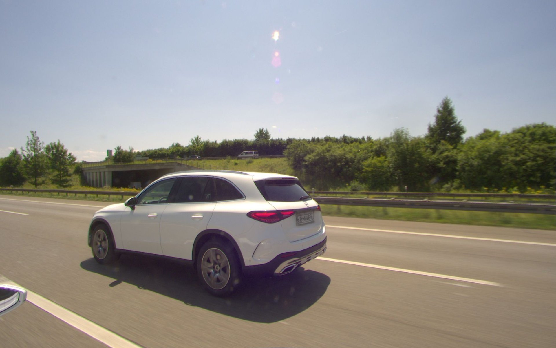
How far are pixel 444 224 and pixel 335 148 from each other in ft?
102

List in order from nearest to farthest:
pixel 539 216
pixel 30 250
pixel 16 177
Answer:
pixel 30 250
pixel 539 216
pixel 16 177

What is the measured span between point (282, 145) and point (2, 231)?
60.7 m

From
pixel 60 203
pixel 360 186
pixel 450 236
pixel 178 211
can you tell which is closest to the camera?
pixel 178 211

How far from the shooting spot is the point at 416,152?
3000cm

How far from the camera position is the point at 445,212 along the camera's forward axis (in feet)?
37.3

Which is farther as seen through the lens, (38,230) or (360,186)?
(360,186)

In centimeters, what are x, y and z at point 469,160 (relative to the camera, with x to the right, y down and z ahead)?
(1878, -179, 2793)

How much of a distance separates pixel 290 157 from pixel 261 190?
39.2 m

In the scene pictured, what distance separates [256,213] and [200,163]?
56902 millimetres

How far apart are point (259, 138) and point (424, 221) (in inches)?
2544

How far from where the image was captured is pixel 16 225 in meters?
9.77

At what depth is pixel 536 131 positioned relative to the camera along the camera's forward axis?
26.1 meters

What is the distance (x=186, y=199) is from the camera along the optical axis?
4.34 metres

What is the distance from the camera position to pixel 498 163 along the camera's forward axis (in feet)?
87.3

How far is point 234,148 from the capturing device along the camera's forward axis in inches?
2987

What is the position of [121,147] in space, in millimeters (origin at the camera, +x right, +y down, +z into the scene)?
(-36609, -7213, 66487)

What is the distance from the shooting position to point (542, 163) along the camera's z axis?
24654 millimetres

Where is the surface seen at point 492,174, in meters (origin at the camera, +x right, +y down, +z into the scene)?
(19.98, -0.44, 26.49)

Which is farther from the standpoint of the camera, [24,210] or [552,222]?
[24,210]

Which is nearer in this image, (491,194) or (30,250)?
(30,250)

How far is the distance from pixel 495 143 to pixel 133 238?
32.8 metres

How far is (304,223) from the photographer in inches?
122
